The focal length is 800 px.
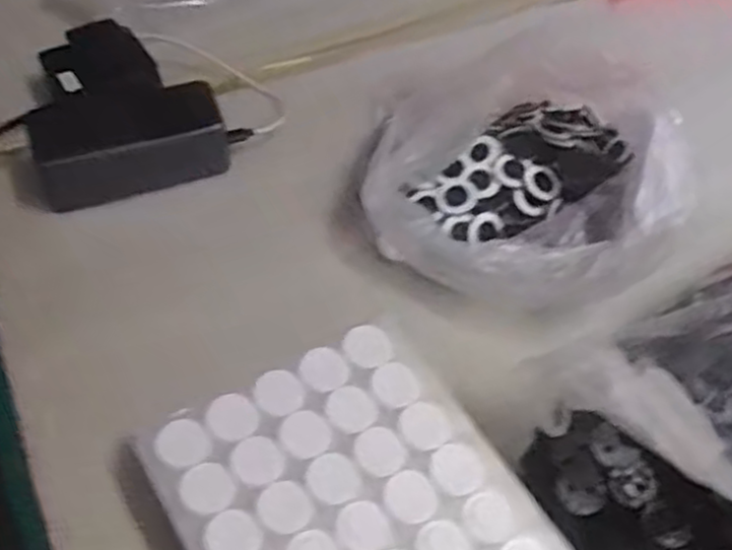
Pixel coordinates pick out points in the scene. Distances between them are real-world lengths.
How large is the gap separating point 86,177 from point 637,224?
368 millimetres

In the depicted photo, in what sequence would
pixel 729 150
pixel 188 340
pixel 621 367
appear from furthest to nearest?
pixel 729 150 > pixel 188 340 > pixel 621 367

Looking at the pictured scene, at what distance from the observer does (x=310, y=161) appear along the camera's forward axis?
57.3cm

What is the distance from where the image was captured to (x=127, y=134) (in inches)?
21.08

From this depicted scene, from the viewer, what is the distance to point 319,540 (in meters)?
0.393

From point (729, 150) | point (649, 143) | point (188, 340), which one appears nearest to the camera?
point (649, 143)

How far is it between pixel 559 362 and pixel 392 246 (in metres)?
0.156

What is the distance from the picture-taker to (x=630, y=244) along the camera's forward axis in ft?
1.576

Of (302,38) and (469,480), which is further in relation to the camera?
(302,38)

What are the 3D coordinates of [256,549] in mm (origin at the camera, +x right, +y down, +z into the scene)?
(-54, 135, 390)

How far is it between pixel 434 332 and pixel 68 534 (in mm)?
249

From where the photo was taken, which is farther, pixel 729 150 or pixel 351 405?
pixel 729 150

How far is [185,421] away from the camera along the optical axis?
0.423 metres

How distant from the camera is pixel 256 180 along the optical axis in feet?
1.878

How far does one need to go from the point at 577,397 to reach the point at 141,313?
29.9cm

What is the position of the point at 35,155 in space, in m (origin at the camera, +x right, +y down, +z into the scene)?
(-0.232, -0.084, 0.558)

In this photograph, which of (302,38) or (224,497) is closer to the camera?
(224,497)

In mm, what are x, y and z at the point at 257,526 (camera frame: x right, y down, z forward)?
(-54, 126, 397)

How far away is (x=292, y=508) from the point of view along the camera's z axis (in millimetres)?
401

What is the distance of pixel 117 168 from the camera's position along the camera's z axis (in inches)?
21.58

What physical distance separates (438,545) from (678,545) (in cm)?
13.2

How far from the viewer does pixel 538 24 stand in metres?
0.689

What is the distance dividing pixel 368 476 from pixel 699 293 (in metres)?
0.222
